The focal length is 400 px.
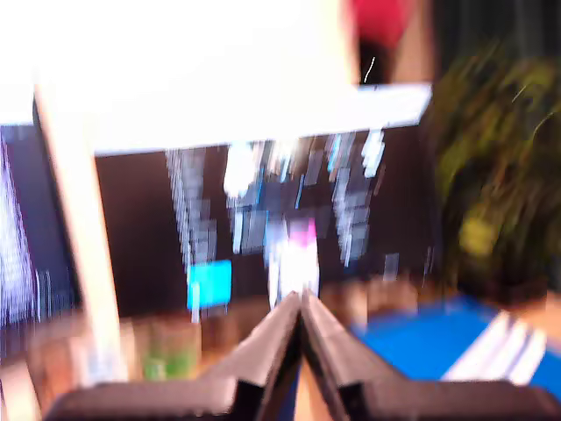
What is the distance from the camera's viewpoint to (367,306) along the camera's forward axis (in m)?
0.790

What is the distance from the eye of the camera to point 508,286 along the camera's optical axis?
0.821 m

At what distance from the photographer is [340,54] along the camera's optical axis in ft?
2.421

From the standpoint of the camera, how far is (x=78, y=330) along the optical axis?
560mm

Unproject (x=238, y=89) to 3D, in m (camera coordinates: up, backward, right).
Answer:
(0.222, -0.678, -0.088)

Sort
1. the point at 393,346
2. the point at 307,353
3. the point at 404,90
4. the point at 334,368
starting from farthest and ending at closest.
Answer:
the point at 404,90, the point at 393,346, the point at 307,353, the point at 334,368

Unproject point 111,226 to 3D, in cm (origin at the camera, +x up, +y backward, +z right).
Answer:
(-1.1, -54.7, -24.6)

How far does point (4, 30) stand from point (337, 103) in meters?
0.465

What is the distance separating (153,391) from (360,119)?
2.124 feet

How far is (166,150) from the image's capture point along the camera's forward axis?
0.567 m

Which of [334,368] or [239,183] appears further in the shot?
[239,183]

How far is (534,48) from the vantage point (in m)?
0.806

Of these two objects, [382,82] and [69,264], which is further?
[382,82]

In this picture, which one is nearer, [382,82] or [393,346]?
[393,346]

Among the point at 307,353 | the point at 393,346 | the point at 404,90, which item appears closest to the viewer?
the point at 307,353

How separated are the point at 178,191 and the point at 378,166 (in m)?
0.330

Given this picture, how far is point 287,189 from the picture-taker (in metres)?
0.625

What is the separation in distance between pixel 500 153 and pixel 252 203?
0.524 metres

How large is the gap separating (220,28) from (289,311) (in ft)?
2.135

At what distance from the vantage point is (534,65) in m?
0.810

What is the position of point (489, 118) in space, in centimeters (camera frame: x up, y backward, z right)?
(20.5, -81.9, 40.8)

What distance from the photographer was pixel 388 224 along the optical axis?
68.3cm

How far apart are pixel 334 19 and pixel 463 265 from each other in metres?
0.524
